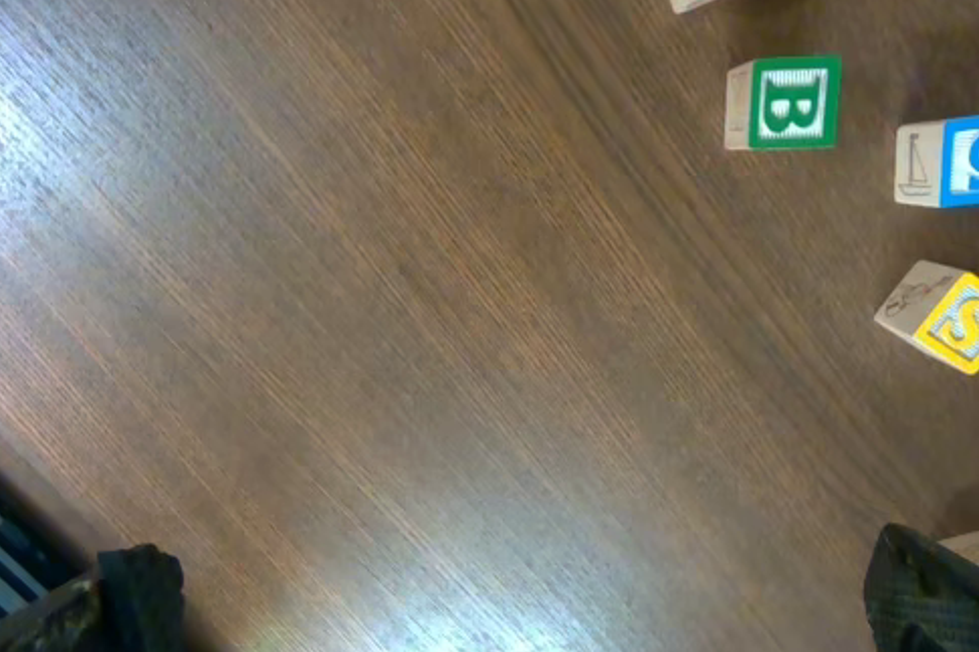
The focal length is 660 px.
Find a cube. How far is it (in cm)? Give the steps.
Location: (949, 313)
Endpoints: (925, 353), (976, 276)
Size in pixels = √((976 - 925)² + (353 - 276)²) = 92 px
Real size ≈ 3.3 cm
Distance = focal length · real size / size in pixels = 660 · 3.3 / 92 = 23.7 cm
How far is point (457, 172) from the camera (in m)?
0.267
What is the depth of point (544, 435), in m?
0.297
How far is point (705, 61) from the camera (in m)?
0.252
